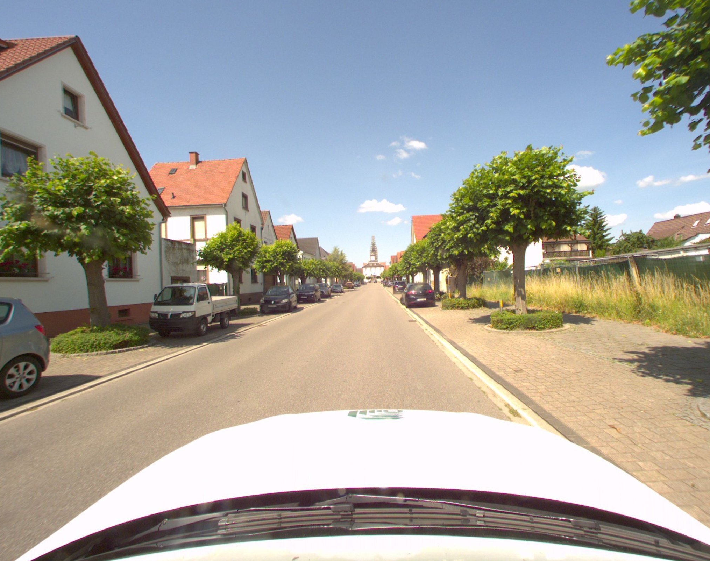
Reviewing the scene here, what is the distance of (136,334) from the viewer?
938 centimetres

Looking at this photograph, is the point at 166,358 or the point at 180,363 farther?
the point at 166,358

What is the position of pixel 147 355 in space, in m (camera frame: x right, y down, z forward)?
(-5.02, 1.81, 8.50)

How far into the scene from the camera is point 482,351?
23.2 feet

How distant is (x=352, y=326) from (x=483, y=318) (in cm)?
492

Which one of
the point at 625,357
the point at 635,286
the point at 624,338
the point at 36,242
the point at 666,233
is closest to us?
the point at 625,357

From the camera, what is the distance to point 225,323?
13180mm

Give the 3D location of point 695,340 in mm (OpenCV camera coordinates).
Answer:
(6736, 1172, 6388)

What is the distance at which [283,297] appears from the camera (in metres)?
19.7

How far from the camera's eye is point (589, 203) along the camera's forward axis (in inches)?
310

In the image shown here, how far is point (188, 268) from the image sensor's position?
65.0 feet

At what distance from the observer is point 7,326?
5379 millimetres

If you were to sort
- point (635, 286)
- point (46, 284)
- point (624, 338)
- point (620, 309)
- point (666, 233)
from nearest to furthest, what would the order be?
1. point (624, 338)
2. point (635, 286)
3. point (620, 309)
4. point (46, 284)
5. point (666, 233)

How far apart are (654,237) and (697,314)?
55696 mm

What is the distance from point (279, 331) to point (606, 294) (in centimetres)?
1091

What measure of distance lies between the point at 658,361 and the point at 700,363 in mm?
485

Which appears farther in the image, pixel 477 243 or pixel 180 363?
pixel 477 243

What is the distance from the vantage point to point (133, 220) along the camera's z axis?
29.4ft

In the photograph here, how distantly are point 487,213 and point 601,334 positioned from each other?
404 centimetres

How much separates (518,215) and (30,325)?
10.0m

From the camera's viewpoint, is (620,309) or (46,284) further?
(46,284)

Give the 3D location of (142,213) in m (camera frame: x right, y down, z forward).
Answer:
(-5.41, -1.68, 8.95)

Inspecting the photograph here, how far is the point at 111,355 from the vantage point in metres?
8.63
